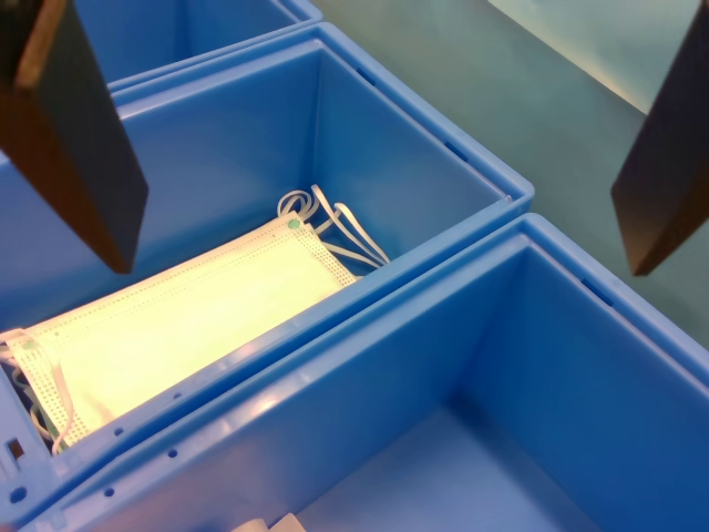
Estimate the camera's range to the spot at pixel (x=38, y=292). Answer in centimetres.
34.7 centimetres

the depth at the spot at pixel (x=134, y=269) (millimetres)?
379 millimetres

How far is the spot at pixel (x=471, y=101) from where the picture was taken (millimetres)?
510 millimetres

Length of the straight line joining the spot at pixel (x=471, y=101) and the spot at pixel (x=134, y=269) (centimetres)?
27.5 centimetres

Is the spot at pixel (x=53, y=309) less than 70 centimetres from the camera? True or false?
true

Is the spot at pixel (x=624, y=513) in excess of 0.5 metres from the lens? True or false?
false

